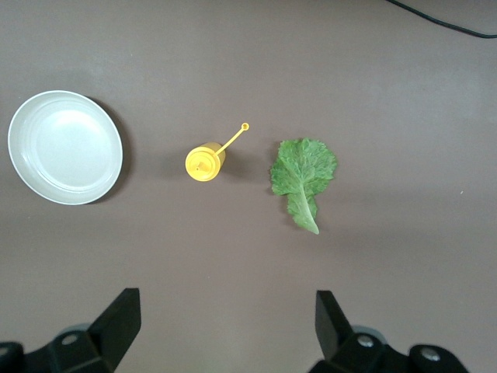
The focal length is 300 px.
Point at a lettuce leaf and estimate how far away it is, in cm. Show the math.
Location: (304, 166)
Endpoints: (291, 214), (311, 139)
Size in pixels = √((311 − 291)² + (214 − 139)²) = 78 px
True size ≈ 13.8 cm
Distance = focal length × true size ÷ size in pixels = 300 × 13.8 ÷ 78 = 53.1 cm
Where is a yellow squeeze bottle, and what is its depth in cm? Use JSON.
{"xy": [204, 161], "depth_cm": 39.8}
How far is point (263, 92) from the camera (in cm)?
52.6
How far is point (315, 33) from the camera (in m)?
0.506
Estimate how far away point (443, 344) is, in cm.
63.3
